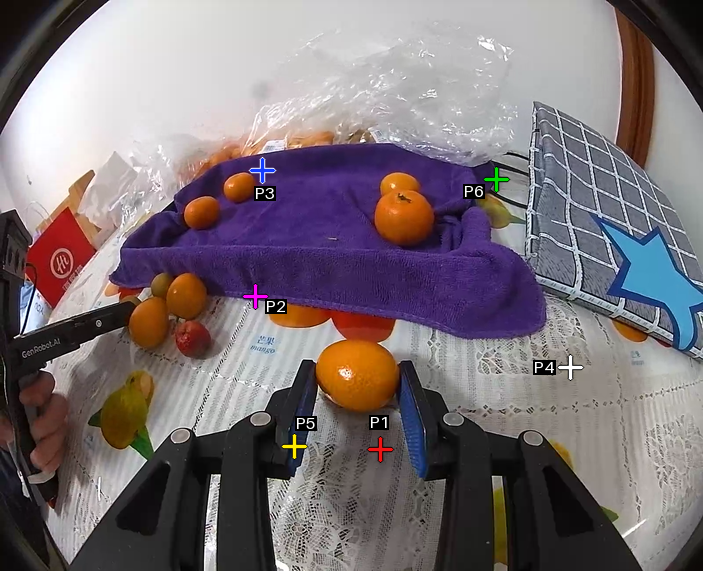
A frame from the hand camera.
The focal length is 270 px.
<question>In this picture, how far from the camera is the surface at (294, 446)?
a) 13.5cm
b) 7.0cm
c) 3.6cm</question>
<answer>b) 7.0cm</answer>
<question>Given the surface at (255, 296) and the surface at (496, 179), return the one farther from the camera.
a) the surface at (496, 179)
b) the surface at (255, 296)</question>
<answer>a) the surface at (496, 179)</answer>
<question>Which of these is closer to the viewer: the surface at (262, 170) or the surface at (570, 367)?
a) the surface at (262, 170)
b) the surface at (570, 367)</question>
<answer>b) the surface at (570, 367)</answer>
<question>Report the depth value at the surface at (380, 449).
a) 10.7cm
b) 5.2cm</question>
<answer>a) 10.7cm</answer>
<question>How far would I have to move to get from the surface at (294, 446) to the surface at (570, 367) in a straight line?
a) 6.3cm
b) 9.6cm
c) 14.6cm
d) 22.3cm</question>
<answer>c) 14.6cm</answer>
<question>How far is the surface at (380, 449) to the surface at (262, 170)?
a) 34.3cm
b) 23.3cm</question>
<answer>a) 34.3cm</answer>
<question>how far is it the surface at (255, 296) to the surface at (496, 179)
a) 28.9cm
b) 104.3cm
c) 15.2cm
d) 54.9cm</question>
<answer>a) 28.9cm</answer>
